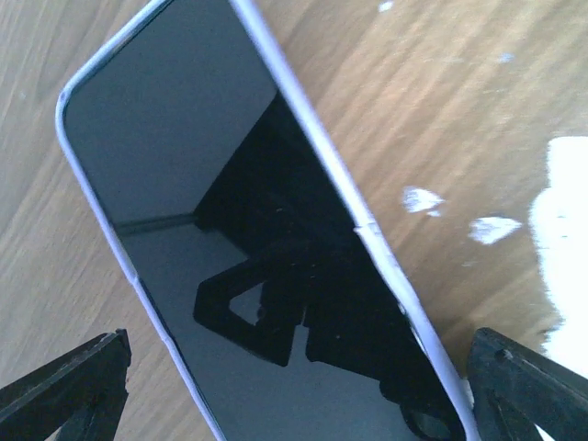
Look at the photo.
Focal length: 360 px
### Compute the left/right, up/down and forward/back components of the move to the phone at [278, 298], in the hand frame. I need it in meters.
Left 0.005 meters, up 0.002 meters, forward 0.021 meters.

